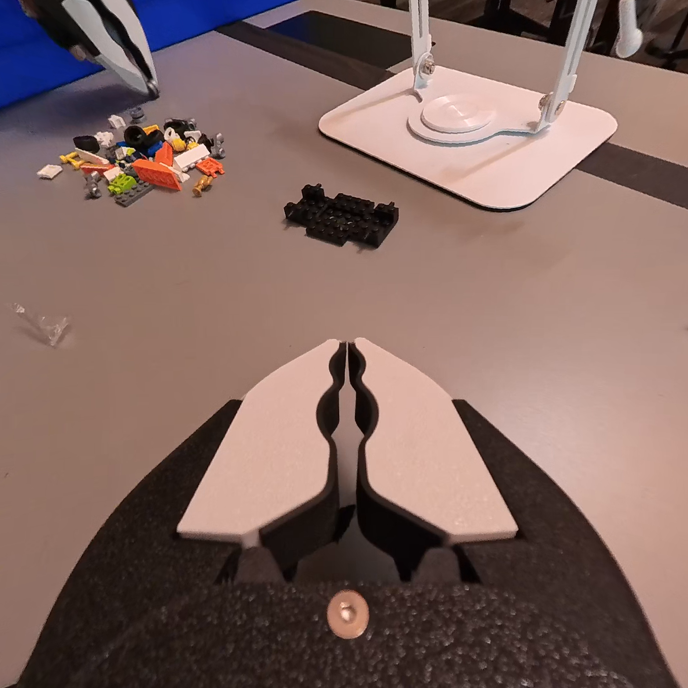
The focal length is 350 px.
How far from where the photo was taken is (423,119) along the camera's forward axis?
326 millimetres

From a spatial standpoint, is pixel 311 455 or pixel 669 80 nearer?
pixel 311 455

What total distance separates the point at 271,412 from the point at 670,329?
22.2cm

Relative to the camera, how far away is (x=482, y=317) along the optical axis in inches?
8.24

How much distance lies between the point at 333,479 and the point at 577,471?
13.8cm

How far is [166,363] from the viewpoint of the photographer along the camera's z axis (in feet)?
0.703

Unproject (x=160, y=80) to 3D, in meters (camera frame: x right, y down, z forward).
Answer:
(-0.235, -0.335, 0.481)

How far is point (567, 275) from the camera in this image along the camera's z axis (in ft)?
0.725

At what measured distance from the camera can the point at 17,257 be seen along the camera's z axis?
0.293 meters

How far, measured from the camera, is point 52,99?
478 millimetres

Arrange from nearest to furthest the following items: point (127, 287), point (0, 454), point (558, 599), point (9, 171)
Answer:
point (558, 599), point (0, 454), point (127, 287), point (9, 171)

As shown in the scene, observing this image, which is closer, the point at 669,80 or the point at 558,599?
the point at 558,599

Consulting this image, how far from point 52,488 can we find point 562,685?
0.731 feet

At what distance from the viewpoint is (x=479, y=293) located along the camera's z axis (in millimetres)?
220

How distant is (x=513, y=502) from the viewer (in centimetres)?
6.7

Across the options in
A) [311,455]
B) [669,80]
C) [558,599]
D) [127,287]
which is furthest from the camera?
[669,80]

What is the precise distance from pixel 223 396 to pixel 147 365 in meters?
0.057

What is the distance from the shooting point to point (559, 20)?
5.031 ft

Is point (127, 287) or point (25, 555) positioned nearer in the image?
point (25, 555)

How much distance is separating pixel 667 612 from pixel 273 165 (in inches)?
14.96

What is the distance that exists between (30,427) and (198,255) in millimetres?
150

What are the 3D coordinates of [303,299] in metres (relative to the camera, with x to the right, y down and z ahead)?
(-0.026, -0.028, 0.233)

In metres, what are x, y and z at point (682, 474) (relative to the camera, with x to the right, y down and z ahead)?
(0.147, 0.058, 0.149)
